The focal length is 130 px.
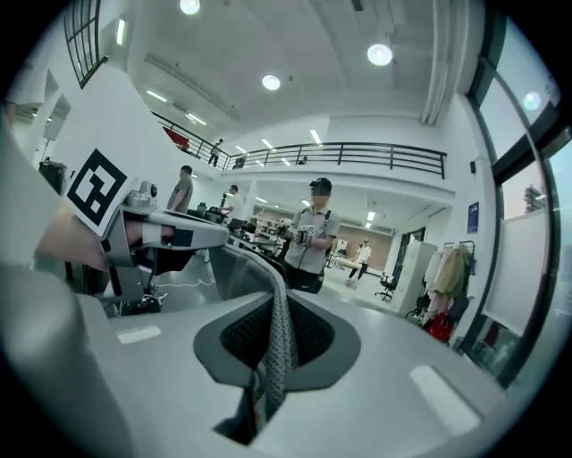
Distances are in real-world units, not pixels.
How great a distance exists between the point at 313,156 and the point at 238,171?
110.06 inches

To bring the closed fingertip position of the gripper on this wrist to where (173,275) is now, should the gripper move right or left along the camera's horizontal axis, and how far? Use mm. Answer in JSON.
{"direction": "left", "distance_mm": 1570}

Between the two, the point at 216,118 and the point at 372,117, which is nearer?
the point at 372,117

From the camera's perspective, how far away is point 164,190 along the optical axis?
2.73 meters

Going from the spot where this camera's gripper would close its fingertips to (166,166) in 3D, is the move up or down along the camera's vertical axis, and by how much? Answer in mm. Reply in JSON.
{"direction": "up", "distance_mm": 1531}

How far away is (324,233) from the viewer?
1.14m

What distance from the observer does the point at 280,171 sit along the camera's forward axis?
140.25 inches

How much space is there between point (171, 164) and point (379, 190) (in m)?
4.90

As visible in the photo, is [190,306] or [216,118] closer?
[190,306]

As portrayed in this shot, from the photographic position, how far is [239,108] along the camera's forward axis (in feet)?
14.39

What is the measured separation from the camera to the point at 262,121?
4558 mm

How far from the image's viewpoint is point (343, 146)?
9.654 ft

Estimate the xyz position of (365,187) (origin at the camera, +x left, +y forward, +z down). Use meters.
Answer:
(-1.577, 2.436, -0.768)

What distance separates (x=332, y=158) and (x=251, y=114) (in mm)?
4084

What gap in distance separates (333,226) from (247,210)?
336.2 cm

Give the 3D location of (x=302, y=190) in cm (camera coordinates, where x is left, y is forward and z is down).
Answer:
(-46.0, 379.1, -102.2)

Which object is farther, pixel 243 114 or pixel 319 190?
pixel 243 114

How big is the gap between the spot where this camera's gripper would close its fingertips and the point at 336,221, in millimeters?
1111

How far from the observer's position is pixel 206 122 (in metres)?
5.42

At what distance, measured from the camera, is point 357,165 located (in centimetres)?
273.8

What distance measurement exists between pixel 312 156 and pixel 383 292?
4.42 m

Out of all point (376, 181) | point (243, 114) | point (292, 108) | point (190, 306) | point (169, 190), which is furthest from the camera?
point (243, 114)

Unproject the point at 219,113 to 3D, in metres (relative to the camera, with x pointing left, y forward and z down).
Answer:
(3.102, 4.778, -5.201)

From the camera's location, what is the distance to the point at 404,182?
2.01m

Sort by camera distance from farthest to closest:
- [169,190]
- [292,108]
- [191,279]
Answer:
[292,108]
[169,190]
[191,279]

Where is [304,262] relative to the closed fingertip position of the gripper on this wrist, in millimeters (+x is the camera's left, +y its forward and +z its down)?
(-162, 1040, 269)

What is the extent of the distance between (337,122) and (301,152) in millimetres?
1369
